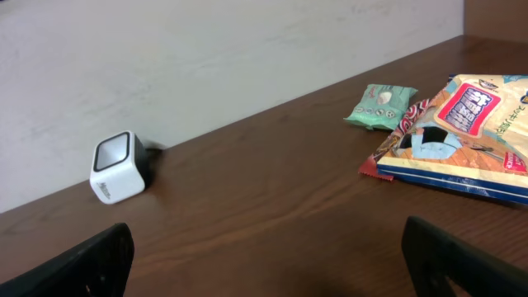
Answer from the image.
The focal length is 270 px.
Robot, how far forward along the gripper's axis is the large snack bag at pixel (462, 135) from your fingertips?
7.3 in.
Is the small green packet at pixel (379, 104) less than 6 in from where the fingers end? Answer yes or no.
No.
From the wrist camera, does the large snack bag at pixel (462, 135) show up left or right of the gripper?
Right.
